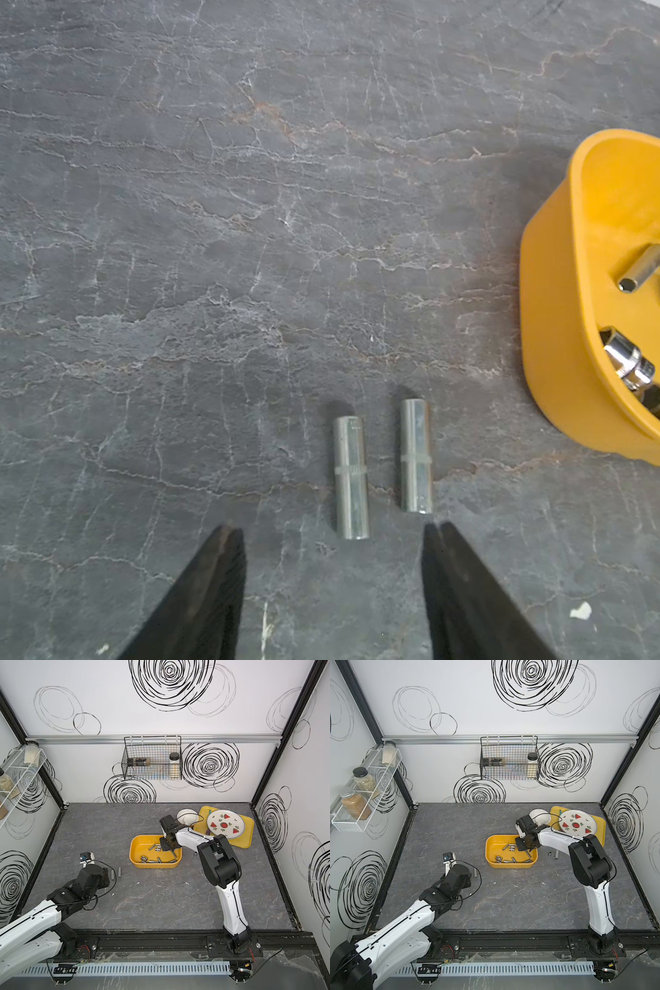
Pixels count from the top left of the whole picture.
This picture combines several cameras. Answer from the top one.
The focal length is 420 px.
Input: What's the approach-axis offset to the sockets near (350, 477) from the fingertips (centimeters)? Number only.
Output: 7.0
